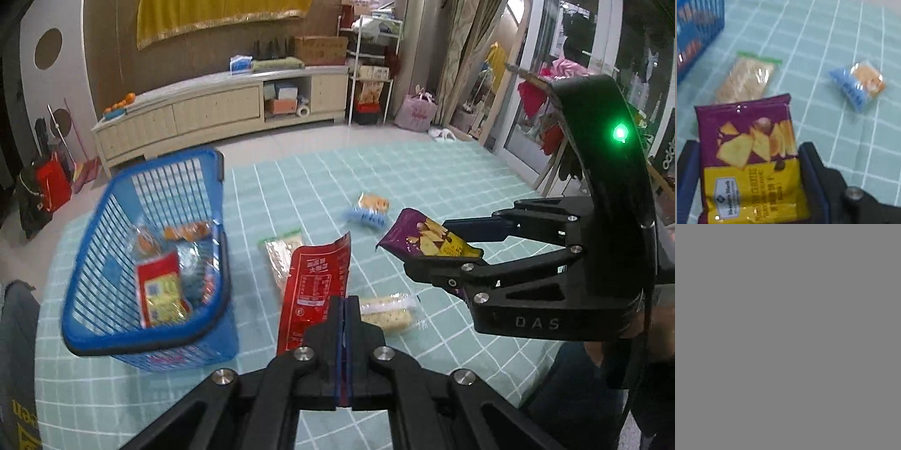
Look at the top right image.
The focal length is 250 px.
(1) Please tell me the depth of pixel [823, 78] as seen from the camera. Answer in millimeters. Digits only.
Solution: 337
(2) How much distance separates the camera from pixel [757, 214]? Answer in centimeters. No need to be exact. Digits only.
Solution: 10
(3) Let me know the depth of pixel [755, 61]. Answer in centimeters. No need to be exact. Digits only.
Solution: 33
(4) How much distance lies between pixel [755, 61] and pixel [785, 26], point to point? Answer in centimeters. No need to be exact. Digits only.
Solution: 10
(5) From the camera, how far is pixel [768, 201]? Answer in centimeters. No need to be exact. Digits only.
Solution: 11
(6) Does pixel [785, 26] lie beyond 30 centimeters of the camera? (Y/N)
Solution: Y
